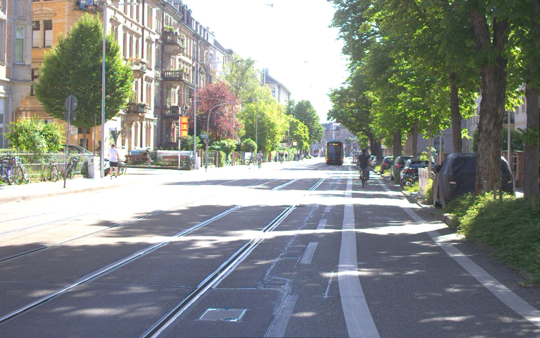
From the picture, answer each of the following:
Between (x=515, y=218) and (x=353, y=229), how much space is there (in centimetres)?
379

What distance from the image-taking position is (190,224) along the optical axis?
18755 millimetres

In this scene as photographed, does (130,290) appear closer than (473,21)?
Yes

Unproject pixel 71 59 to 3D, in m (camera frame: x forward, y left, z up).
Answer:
(56.95, 11.63, 6.23)

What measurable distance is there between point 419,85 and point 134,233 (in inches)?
1113

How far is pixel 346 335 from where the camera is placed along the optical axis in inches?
313

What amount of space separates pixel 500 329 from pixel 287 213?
14135mm

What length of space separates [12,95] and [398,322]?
152 feet

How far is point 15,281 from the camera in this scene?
1065cm

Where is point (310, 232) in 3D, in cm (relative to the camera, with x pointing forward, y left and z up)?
(1727, -75, -119)

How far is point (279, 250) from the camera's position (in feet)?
46.8

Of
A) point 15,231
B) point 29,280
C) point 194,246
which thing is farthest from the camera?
point 15,231

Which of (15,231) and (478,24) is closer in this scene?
(15,231)

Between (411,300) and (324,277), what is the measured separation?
1.74 m

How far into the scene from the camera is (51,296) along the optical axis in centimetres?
959

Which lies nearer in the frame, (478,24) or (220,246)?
(220,246)

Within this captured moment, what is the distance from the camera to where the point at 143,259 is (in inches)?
507

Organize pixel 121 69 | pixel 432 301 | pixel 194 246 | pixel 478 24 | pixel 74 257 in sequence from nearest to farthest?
pixel 432 301 < pixel 74 257 < pixel 194 246 < pixel 478 24 < pixel 121 69

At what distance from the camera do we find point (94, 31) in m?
58.4

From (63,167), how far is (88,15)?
2032cm

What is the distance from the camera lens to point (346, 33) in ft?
202

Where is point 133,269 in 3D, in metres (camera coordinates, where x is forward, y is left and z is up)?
(11.88, 1.67, -1.27)

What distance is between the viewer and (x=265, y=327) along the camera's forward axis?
8162mm
